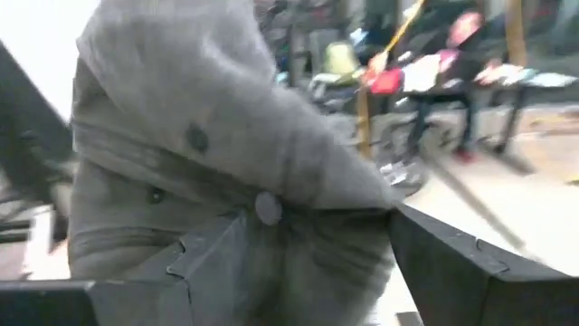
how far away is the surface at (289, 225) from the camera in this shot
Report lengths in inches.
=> 4.3 inches
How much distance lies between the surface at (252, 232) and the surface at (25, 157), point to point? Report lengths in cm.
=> 81.2 centimeters
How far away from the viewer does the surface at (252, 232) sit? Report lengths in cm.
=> 10.3 centimeters
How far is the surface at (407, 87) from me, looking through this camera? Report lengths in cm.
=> 226.2 centimeters
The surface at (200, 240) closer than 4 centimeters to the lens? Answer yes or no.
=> no
